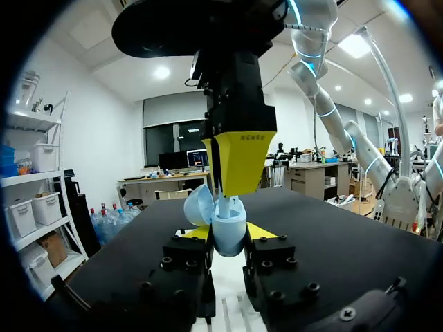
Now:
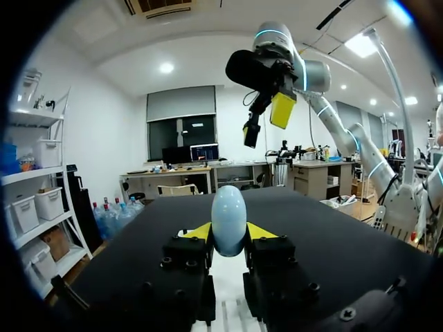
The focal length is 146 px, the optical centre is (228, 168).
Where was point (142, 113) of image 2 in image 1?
[138, 119]
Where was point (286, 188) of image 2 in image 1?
[284, 188]
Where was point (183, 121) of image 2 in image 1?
[180, 126]
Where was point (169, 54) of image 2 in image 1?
[164, 59]
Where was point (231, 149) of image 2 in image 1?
hidden
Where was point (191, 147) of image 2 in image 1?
[187, 152]
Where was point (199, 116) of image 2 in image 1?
[195, 121]
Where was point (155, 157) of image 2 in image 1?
[151, 163]
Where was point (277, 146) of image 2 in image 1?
[273, 149]
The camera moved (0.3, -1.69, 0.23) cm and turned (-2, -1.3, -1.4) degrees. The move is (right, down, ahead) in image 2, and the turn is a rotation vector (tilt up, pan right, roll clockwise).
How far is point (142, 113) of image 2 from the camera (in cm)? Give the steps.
In image 1: (138, 119)
Lens distortion: too large to triangulate
Depth ≈ 275.2 cm
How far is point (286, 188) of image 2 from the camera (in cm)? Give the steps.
In image 1: (284, 188)
Lens distortion: small
With the camera's turn undone = (284, 188) rotated by (2, 1.3, 1.4) degrees = (287, 184)
Disparity in y = 184 - 188 = -4 px, too small to triangulate
Depth ≈ 70.8 cm
